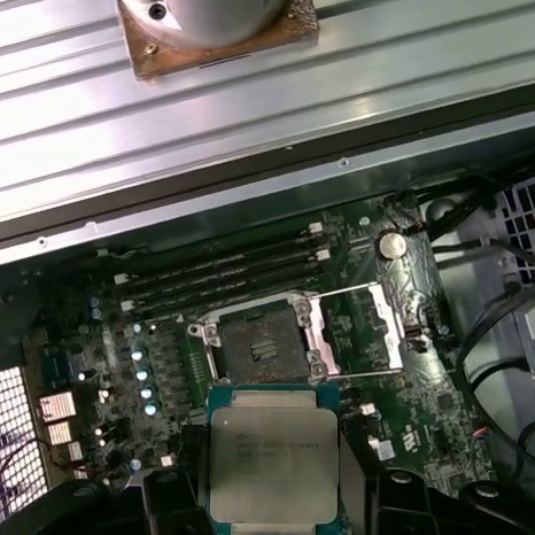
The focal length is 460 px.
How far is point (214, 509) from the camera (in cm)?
14.9
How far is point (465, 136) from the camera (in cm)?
19.9
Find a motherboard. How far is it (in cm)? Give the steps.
Position in the image: (330, 296)
Endpoints: (41, 413), (455, 339)
Apparent size = √((455 − 41)² + (413 − 339)²) = 421 px
Actual size ≈ 30.2 cm
Depth = focal length × actual size / apparent size = 460 × 30.2 / 421 = 33.0 cm
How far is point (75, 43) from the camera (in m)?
0.383
